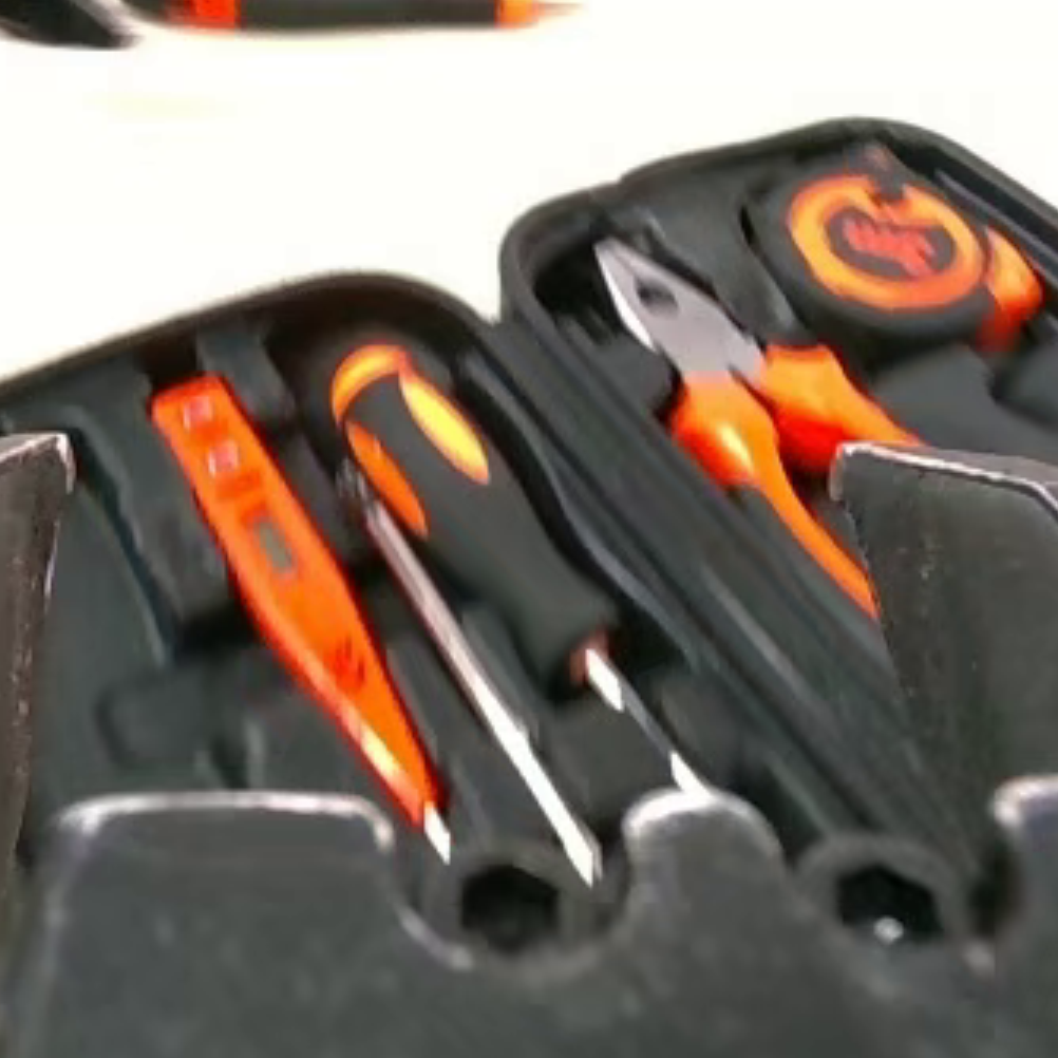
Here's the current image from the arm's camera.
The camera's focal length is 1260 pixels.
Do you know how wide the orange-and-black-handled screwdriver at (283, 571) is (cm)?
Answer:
1.7
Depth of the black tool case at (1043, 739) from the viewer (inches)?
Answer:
2.9
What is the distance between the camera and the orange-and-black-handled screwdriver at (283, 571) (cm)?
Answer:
23.6
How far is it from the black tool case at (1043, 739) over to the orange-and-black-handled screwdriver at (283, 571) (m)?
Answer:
0.173
